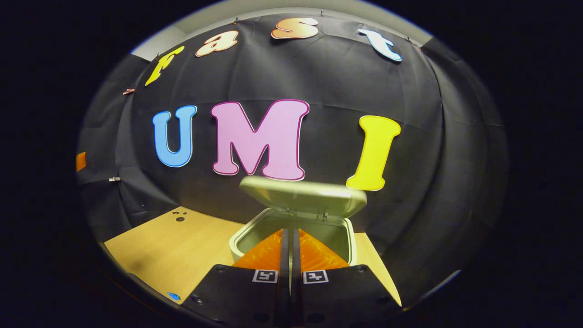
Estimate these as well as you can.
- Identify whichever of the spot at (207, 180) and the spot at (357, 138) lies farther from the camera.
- My answer is the spot at (207, 180).
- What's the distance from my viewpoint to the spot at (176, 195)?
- About 62.7 cm.
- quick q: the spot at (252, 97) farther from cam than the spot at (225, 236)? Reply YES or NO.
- NO
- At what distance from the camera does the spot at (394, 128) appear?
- Looks like 39.7 cm.
